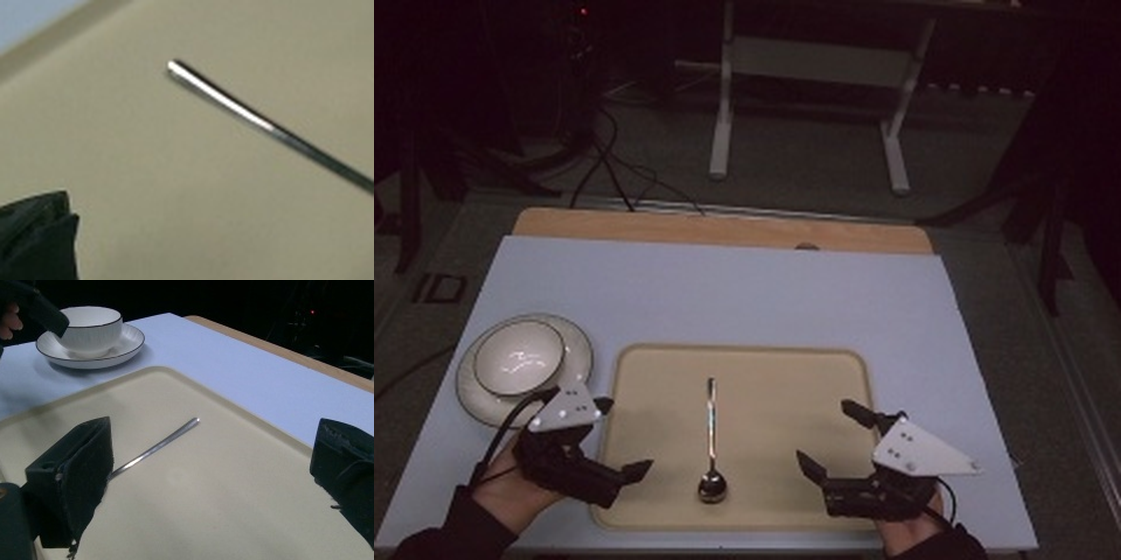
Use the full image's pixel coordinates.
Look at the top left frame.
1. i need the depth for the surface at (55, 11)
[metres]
0.302 metres
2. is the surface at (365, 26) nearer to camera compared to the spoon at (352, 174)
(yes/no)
No
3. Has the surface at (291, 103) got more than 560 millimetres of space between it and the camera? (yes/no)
No
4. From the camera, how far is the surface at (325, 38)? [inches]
11.2 inches
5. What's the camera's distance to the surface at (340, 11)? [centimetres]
29.7 centimetres
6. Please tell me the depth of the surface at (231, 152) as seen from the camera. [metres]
0.238 metres
